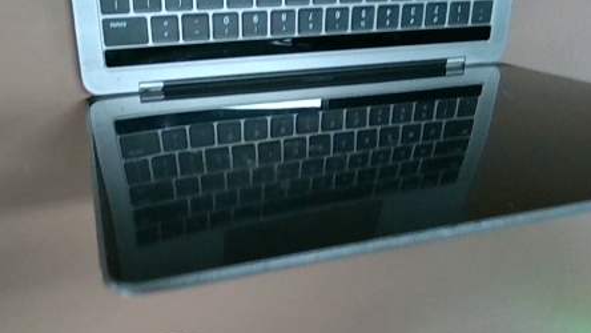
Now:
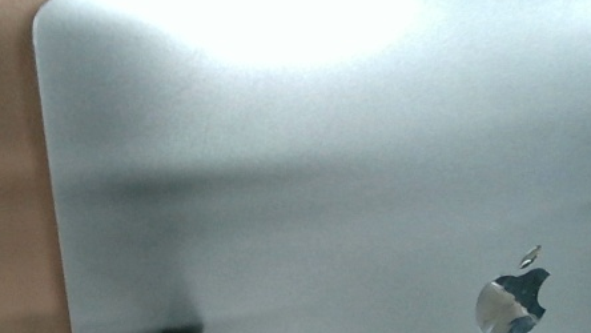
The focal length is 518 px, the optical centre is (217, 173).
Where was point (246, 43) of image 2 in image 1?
out of view
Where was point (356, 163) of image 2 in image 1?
out of view
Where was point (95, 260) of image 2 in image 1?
out of view
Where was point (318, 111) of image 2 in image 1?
out of view
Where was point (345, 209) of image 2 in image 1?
out of view
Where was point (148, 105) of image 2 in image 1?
out of view
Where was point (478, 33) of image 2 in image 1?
out of view
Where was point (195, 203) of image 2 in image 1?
out of view
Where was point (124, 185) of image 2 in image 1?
out of view
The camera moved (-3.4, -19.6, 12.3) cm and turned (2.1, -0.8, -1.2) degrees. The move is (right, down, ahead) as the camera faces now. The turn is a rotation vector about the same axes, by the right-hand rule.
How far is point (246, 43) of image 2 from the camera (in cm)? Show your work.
In image 1: out of view, so can't triangulate
Depth by eye ~ 13.9 cm
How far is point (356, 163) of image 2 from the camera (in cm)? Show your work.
In image 1: out of view, so can't triangulate
Depth by eye ~ 15.9 cm
